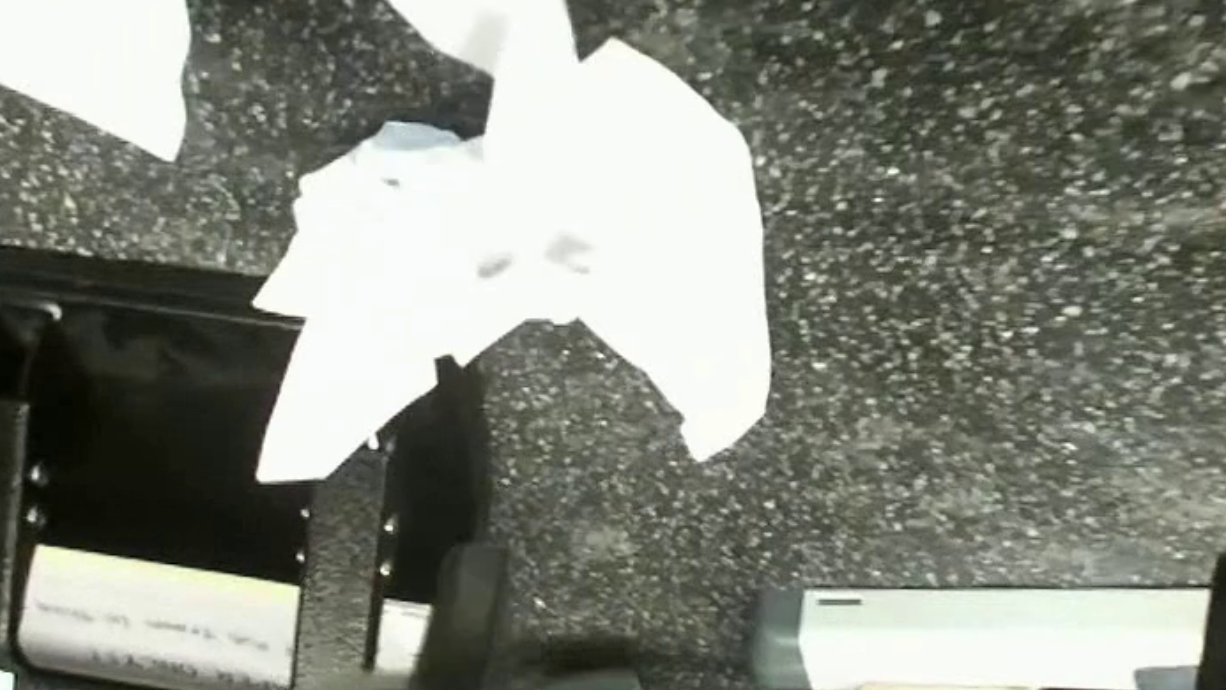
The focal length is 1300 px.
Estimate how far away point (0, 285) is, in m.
0.398
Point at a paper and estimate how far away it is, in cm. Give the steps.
Position in the image: (575, 216)
Opposite edges: (303, 179), (752, 179)
Size in the image = 752 − 303 = 449 px
True size ≈ 12.3 cm
Distance = focal length × true size / size in the image = 1300 × 12.3 / 449 = 35.6 cm
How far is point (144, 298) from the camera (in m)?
0.393
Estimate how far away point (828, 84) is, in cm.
30.5
